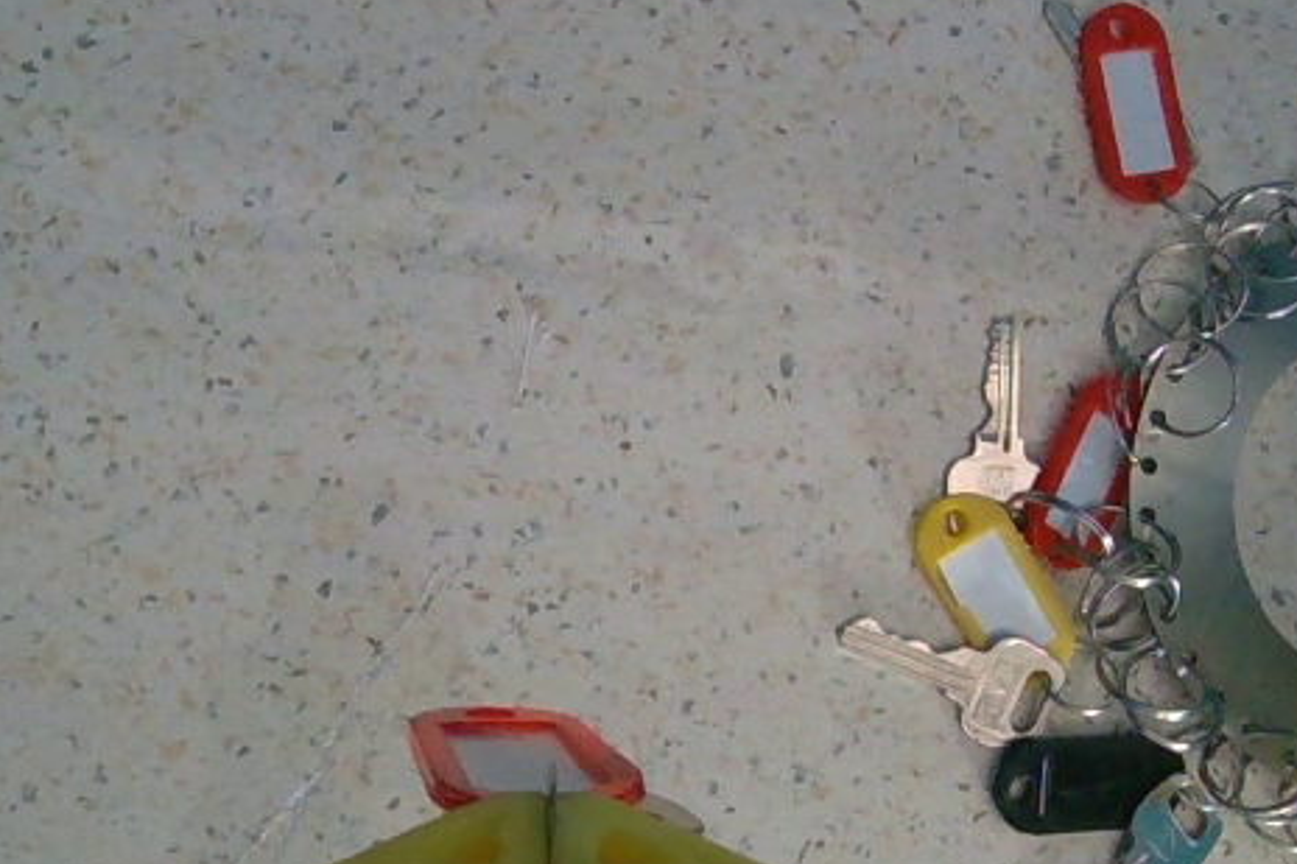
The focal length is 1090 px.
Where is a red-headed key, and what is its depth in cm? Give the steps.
Pixel: (1122, 51)
Edges: (1100, 12), (1165, 200)
Span in the image = sqrt((1165 - 1100)^2 + (200 - 12)^2) = 199 px
Physical span ≈ 4.8 cm
Depth = focal length * physical span / span in the image = 1090 * 4.8 / 199 = 26.3 cm
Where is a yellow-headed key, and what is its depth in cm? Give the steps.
Pixel: (976, 566)
Edges: (938, 501), (1029, 642)
Span in the image = sqrt((1029 - 938)^2 + (642 - 501)^2) = 168 px
Physical span ≈ 3.9 cm
Depth = focal length * physical span / span in the image = 1090 * 3.9 / 168 = 25.3 cm
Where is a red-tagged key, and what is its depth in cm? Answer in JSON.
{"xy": [1088, 454], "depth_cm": 25.3}
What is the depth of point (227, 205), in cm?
22.4
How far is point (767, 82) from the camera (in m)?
0.246
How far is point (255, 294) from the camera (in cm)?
22.3
